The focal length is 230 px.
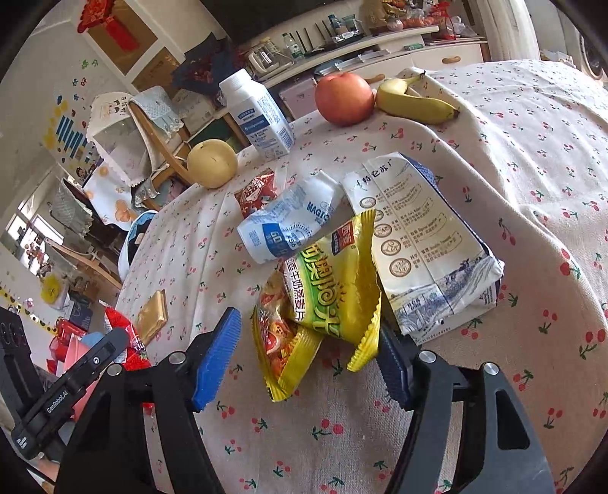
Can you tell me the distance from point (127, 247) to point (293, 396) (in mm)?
593

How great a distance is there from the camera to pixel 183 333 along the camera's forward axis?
201 mm

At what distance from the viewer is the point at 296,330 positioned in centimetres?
11.2

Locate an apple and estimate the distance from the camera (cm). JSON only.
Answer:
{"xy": [344, 99], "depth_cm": 23.9}

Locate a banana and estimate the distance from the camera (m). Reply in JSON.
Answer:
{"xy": [414, 101], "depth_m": 0.190}

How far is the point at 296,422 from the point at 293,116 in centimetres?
138.1

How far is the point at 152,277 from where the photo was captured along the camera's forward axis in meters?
0.310

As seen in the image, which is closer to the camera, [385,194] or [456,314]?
[456,314]

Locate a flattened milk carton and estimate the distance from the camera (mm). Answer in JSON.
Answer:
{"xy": [422, 243], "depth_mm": 104}

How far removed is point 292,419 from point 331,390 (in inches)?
1.24

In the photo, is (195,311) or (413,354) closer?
(413,354)

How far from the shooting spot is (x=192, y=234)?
308 mm

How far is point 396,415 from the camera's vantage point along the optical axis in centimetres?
9.0

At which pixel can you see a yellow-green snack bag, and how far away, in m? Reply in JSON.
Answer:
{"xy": [331, 281], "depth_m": 0.118}

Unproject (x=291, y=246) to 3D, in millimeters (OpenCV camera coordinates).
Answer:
(-11, -4, 177)

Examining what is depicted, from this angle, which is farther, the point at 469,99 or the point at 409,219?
the point at 469,99

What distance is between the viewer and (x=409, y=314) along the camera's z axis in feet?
0.286

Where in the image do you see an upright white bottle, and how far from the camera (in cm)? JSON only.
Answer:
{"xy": [258, 114], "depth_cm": 25.5}

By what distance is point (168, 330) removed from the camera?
21.5 centimetres

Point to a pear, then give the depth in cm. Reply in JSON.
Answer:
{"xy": [213, 163], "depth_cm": 31.4}

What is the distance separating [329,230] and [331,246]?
0.055 m

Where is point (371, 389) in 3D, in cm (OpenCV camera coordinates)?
(3.5, 7.3, 10.5)

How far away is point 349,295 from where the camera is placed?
0.105 metres
